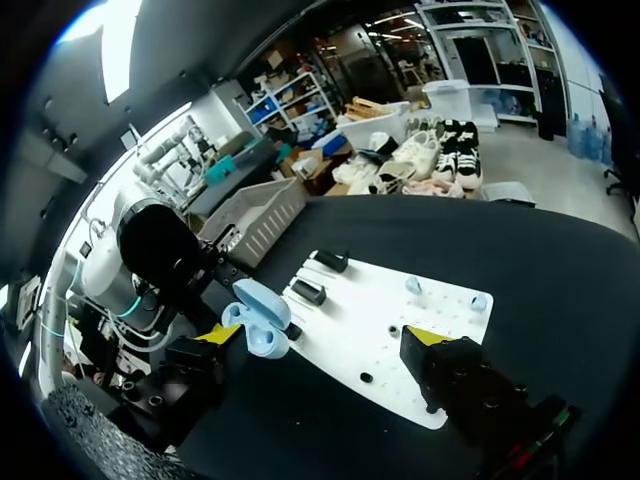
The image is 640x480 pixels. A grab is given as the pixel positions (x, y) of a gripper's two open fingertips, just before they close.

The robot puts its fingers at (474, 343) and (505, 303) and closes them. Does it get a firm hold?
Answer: No

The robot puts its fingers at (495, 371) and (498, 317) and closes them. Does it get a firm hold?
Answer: No

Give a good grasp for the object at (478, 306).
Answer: [[459, 329], [489, 291]]

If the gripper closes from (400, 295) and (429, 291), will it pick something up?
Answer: Yes

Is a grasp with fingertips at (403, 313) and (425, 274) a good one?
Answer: Yes

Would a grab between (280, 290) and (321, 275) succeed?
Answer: No

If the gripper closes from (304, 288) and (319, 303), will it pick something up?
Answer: No

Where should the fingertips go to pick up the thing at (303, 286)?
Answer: [[304, 308], [319, 283]]

